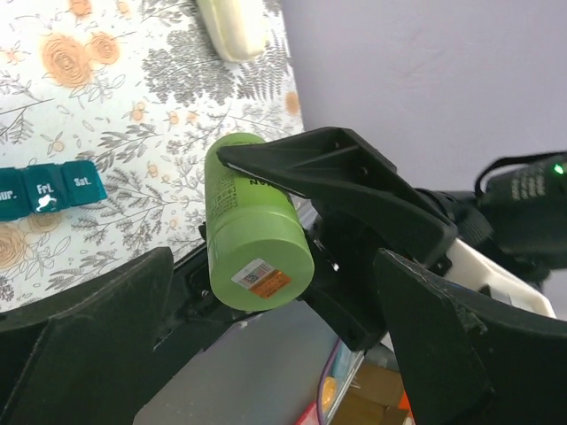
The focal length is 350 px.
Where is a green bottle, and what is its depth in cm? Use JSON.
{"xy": [260, 261], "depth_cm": 15.5}
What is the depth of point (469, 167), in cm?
55.1
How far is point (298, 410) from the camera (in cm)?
68.9
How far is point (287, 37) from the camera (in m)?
0.605
